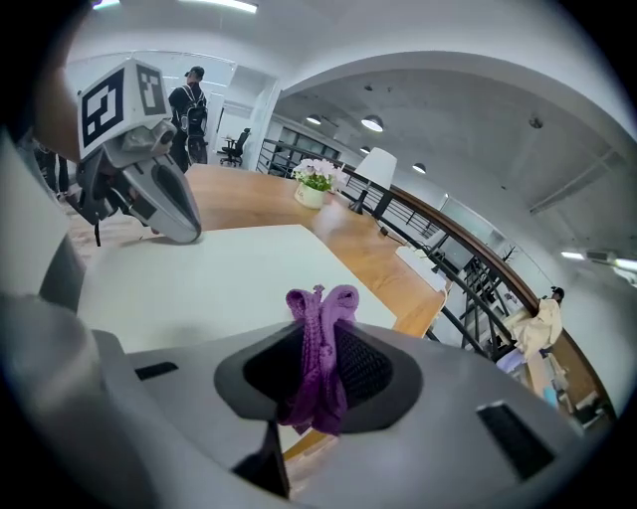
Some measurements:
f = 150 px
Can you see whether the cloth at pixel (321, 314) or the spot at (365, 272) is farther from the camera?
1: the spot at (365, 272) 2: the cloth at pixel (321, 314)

1

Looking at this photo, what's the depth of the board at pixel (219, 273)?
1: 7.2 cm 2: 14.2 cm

2

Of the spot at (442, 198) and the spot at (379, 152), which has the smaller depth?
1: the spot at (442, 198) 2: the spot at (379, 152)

2

